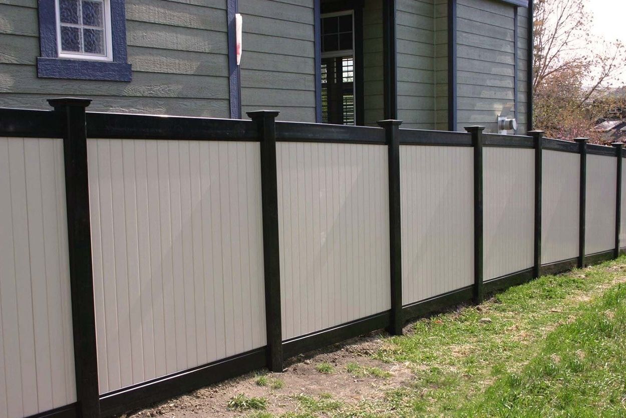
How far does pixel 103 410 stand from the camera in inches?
145

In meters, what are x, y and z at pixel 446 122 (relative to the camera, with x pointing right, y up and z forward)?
(2.00, 1.30, 10.02)

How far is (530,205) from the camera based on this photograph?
8.23m

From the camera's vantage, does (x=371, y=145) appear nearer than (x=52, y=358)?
No

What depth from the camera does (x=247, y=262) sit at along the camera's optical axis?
14.8 feet

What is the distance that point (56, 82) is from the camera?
532 centimetres

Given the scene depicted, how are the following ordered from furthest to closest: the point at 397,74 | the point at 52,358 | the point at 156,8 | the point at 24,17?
1. the point at 397,74
2. the point at 156,8
3. the point at 24,17
4. the point at 52,358

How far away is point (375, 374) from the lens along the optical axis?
188 inches

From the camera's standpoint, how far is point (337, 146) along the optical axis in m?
5.29

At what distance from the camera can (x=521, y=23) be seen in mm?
11930

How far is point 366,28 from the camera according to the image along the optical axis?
390 inches

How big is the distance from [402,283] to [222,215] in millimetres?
2262

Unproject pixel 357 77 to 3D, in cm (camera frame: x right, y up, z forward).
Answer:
(67, 197, 998)

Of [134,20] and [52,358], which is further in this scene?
[134,20]

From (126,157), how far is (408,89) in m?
6.41

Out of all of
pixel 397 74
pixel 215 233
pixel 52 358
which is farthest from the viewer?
pixel 397 74

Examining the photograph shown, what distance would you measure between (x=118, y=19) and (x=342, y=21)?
5177 millimetres

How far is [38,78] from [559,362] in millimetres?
4471

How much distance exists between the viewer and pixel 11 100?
16.7 feet

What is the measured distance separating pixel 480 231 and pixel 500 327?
4.27ft

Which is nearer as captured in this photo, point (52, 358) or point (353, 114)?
point (52, 358)

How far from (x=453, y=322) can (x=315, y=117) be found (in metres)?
2.76

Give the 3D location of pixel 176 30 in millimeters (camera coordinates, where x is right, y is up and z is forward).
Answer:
(-1258, 1646, 6176)
